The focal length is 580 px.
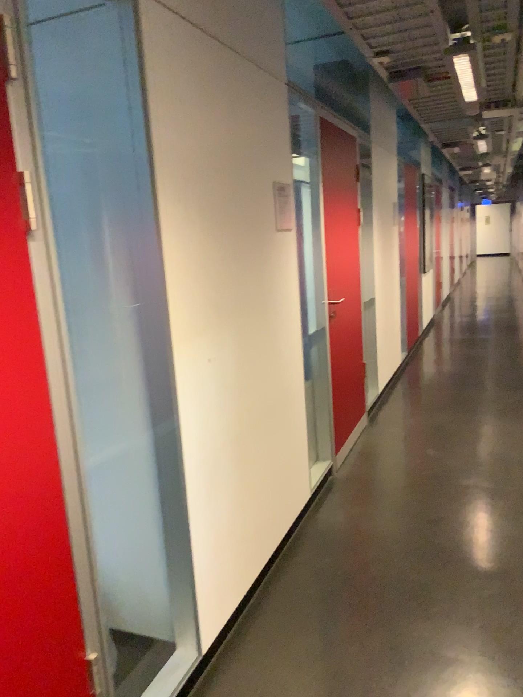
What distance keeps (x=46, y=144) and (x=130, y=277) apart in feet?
1.70

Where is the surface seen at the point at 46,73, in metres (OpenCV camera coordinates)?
(-0.67, -0.83, 1.79)

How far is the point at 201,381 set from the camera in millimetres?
1970

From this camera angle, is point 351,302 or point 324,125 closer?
point 324,125

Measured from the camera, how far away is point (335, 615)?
2.23 m

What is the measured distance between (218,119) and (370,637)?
1952mm

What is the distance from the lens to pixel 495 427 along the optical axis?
4211 millimetres

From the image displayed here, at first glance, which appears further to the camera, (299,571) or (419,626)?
(299,571)

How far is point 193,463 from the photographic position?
1921 millimetres

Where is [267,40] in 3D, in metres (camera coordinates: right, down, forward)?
(0.03, -1.32, 2.55)

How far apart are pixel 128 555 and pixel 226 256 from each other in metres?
1.13

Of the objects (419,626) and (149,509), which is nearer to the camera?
(149,509)

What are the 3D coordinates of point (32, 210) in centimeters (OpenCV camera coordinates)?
(-48, -28, 122)

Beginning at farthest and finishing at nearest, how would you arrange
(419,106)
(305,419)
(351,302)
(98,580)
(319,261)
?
1. (419,106)
2. (351,302)
3. (319,261)
4. (305,419)
5. (98,580)

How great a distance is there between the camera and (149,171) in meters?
1.66

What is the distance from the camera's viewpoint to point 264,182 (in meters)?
2.49

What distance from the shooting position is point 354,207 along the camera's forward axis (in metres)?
4.04

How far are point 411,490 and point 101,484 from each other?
190cm

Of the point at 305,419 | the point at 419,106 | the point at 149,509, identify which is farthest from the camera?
the point at 419,106

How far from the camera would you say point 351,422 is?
3.97 meters

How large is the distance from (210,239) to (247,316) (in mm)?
421

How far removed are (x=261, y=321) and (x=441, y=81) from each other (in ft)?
6.92

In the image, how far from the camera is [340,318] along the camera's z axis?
376cm
